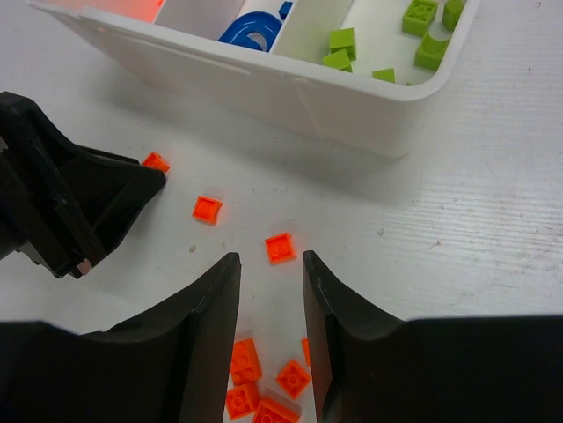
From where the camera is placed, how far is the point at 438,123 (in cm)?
21.3

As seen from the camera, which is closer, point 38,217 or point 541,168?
point 38,217

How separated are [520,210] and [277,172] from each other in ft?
0.48

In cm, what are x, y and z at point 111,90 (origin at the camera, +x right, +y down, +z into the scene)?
(-15.3, -11.0, 30.6)

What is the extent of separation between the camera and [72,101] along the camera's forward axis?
0.32m

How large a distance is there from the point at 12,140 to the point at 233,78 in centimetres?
10.8

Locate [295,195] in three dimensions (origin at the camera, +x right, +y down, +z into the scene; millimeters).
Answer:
(8, -13, 232)

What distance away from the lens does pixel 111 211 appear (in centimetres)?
22.1

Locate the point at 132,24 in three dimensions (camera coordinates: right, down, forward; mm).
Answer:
(-78, -98, 179)

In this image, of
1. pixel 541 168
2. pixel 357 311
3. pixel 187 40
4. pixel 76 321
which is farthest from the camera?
pixel 76 321

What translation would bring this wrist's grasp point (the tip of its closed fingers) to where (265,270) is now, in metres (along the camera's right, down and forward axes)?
(-0.007, 0.018, 0.078)

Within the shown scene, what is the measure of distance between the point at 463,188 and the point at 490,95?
60 mm

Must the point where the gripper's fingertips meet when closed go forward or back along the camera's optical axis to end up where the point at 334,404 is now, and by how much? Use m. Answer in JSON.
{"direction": "back", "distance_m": 0.082}

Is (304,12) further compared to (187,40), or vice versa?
(304,12)

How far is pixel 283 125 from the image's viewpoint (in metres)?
0.24

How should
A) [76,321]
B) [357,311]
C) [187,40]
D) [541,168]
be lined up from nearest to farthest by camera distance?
[357,311]
[187,40]
[541,168]
[76,321]

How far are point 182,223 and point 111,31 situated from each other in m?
0.13

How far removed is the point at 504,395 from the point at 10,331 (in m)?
0.05

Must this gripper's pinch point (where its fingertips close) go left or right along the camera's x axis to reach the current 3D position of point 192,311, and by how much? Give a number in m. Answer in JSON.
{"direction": "left", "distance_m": 0.017}

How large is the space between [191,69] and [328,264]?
142 millimetres

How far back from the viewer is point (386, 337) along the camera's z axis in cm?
4.0

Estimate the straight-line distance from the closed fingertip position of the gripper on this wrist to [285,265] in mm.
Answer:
76

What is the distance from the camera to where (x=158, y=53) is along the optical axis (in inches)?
7.79

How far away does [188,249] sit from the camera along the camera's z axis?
248mm

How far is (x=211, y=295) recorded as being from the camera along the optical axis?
3.75 inches

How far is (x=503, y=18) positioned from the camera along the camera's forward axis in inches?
8.44

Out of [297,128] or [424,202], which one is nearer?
[424,202]
